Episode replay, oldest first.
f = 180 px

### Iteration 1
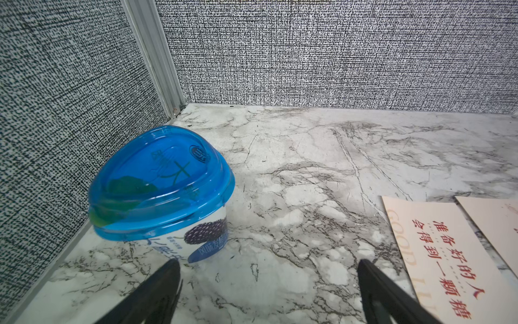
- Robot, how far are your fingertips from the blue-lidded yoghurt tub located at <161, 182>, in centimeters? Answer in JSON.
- {"estimate_cm": 9.2}

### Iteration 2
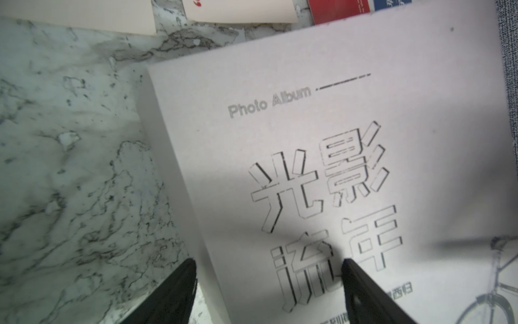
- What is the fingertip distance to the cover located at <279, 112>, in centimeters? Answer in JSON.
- {"estimate_cm": 7.4}

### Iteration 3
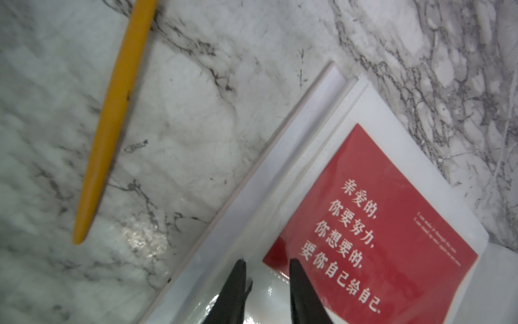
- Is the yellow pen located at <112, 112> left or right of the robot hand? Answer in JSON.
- {"estimate": "left"}
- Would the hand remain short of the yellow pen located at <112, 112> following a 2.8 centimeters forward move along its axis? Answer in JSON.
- {"estimate": false}

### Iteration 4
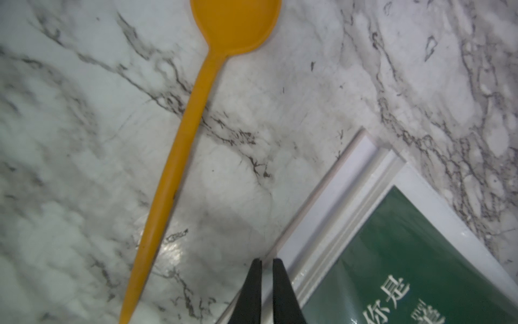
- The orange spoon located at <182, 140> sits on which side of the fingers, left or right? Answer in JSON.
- {"estimate": "left"}

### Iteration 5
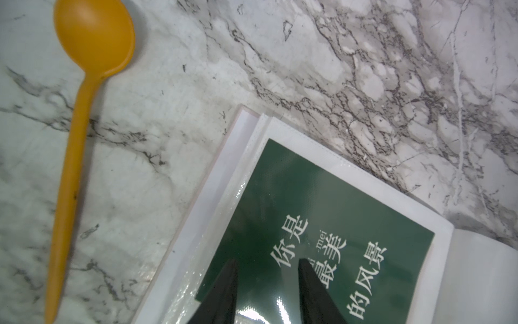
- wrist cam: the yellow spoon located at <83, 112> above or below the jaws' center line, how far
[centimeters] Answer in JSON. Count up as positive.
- {"up_cm": 6.7}
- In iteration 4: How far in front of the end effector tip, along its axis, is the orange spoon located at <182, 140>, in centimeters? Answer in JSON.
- {"estimate_cm": 1.4}
